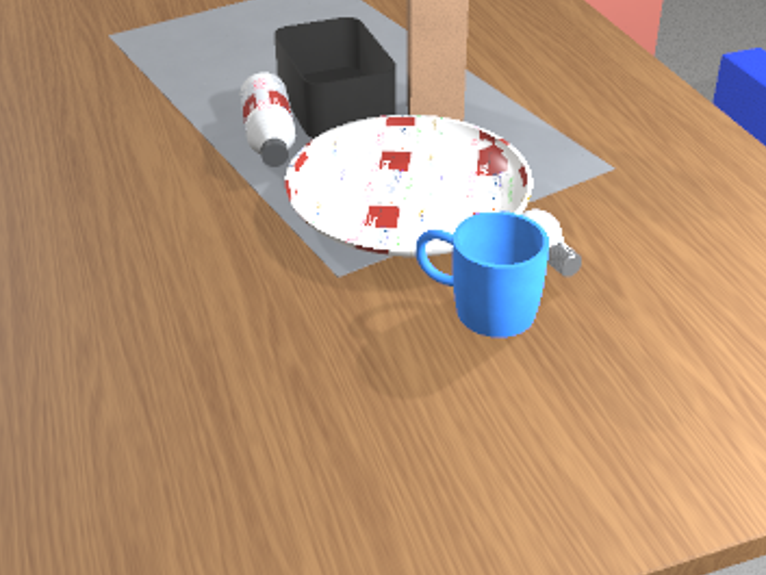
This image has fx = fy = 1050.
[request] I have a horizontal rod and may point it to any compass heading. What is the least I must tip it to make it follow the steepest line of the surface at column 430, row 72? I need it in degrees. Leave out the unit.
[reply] 90
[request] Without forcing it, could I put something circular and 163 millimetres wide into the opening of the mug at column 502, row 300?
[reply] no
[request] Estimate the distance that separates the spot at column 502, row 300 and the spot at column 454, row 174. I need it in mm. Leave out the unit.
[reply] 273
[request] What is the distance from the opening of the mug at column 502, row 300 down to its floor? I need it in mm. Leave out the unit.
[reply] 83
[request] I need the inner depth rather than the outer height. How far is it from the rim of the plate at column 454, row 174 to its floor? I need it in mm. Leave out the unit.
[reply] 25
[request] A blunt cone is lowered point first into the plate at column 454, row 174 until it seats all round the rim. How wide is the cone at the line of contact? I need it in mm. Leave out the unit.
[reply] 254
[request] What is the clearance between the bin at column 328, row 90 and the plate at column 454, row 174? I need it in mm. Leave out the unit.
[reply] 22
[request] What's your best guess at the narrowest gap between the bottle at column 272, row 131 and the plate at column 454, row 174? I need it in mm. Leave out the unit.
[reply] 10
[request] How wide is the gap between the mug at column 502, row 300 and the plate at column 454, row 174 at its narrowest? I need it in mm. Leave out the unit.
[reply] 16
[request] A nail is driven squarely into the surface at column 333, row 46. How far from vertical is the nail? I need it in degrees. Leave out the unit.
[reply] 90
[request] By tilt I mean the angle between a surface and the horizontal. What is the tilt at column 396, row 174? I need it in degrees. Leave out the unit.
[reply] 0
